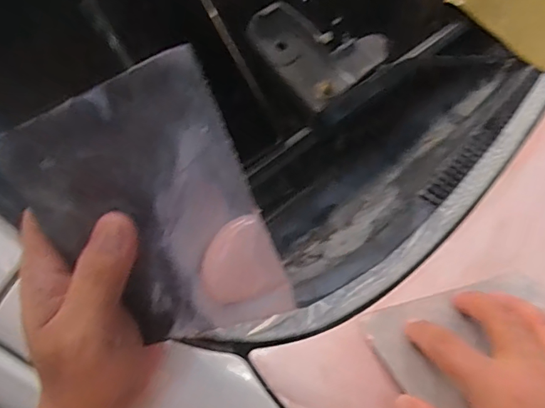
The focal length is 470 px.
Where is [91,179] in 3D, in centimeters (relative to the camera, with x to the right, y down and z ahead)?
(-8.1, -1.1, 21.4)

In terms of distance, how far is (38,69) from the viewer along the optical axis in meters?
0.428

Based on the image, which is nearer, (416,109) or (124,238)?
(124,238)

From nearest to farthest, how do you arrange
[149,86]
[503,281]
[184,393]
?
1. [149,86]
2. [503,281]
3. [184,393]

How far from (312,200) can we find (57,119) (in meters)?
0.226

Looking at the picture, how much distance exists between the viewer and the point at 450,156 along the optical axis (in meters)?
0.398

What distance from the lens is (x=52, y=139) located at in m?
0.204

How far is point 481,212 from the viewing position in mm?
373

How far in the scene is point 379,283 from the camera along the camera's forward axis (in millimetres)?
343

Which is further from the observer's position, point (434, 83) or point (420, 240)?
point (434, 83)

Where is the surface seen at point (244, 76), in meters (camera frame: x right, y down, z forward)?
(-0.021, -0.098, 0.364)

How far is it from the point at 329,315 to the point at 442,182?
0.150 m

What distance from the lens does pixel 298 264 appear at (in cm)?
36.5

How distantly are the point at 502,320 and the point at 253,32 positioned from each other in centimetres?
27.9

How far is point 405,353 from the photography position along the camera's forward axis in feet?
1.000

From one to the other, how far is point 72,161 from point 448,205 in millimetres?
285

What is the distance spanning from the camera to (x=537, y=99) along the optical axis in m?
0.426

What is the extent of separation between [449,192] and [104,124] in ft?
0.922

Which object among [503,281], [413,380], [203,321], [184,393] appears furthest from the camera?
[184,393]

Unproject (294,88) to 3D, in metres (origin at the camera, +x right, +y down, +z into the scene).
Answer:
(0.018, -0.092, 0.375)

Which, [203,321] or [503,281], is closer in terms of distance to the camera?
[203,321]

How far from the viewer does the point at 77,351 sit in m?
0.212

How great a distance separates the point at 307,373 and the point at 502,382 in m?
0.125
